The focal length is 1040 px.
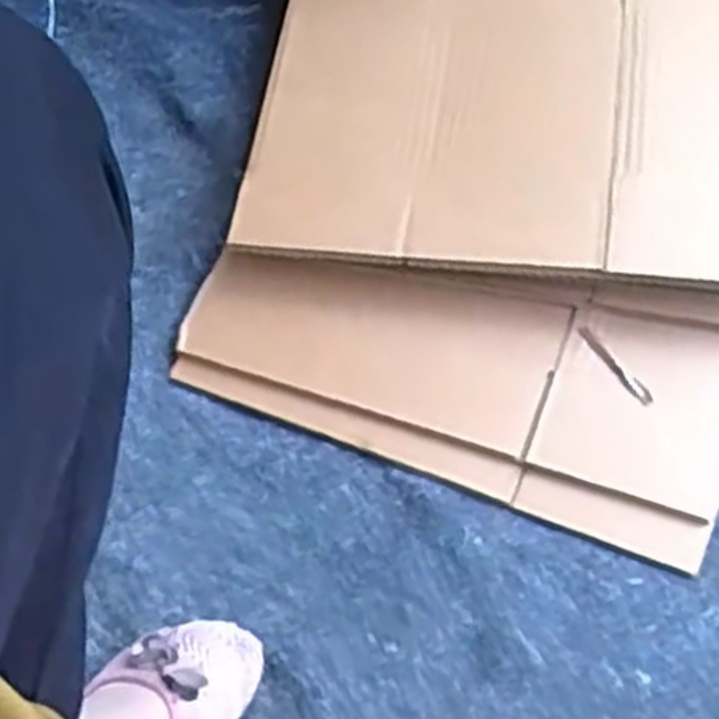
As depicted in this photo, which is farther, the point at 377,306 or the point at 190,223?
the point at 190,223

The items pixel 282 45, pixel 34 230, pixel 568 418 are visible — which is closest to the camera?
pixel 34 230

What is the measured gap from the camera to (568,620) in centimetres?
64.0

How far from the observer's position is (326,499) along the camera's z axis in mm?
703

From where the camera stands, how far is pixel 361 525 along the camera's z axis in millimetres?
692

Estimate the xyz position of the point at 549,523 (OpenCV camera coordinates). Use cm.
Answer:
(12.3, 10.7, 67.0)

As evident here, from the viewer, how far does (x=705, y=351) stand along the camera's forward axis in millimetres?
695

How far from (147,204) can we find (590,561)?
17.43 inches

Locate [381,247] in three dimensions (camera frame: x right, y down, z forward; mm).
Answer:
(16, -77, 721)

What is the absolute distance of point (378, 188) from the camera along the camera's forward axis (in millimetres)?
735

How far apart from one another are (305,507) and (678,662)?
0.844 feet

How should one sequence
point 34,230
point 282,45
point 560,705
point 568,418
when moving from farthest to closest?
point 282,45 → point 568,418 → point 560,705 → point 34,230

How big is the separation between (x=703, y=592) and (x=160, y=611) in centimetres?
34.6

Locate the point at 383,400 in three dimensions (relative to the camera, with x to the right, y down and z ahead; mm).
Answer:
(17, 29, 715)

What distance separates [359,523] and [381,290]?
16.4cm

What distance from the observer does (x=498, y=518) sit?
67.6cm

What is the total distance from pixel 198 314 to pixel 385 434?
160 mm

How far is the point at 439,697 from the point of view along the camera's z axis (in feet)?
2.056

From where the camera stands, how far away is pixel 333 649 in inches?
25.24

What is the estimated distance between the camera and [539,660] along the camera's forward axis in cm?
63.0

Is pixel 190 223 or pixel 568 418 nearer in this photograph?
pixel 568 418

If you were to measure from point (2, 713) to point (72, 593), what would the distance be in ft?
0.464
